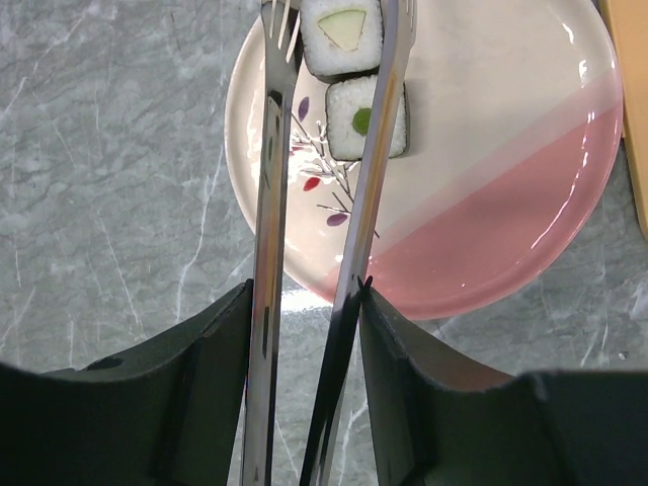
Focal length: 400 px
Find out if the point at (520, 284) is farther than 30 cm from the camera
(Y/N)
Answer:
N
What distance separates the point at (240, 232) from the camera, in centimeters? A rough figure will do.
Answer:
26 cm
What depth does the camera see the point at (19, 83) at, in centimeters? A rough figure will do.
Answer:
27 cm
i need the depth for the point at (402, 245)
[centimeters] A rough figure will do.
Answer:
24 cm
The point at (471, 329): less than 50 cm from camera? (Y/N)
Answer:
Y
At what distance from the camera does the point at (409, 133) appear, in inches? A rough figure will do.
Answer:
9 in
